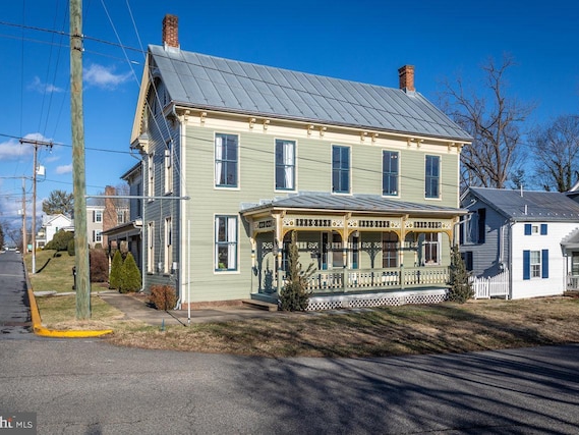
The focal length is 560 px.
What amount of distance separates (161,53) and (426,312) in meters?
14.0

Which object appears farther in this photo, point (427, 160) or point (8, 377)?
point (427, 160)

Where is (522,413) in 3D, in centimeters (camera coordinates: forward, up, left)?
(752, -261, -311)

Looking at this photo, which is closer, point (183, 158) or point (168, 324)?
point (168, 324)

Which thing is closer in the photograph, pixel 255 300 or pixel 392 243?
pixel 255 300

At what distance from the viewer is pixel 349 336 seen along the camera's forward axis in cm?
1427

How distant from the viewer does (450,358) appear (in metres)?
12.1

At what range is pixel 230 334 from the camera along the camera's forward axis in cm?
1384

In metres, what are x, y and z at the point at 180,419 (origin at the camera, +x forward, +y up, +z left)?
(7.00, -2.50, 1.35)

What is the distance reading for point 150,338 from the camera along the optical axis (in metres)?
13.2

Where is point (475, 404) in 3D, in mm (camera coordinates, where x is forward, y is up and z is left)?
(7906, -2626, -2612)

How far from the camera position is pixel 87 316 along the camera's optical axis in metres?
15.4

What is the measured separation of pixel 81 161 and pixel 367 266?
40.1 ft

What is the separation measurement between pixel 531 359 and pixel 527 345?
2.28 metres

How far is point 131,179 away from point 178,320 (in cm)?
1666

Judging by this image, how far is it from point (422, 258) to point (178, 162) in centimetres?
1121

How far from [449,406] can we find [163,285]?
14.3m

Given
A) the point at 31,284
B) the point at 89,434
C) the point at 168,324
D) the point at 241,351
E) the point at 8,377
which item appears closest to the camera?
the point at 89,434

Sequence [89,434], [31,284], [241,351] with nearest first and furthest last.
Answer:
1. [89,434]
2. [241,351]
3. [31,284]

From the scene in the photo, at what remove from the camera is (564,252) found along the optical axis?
28.0m

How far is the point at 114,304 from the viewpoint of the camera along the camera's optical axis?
817 inches

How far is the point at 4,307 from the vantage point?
19701 mm

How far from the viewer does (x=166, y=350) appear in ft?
39.2
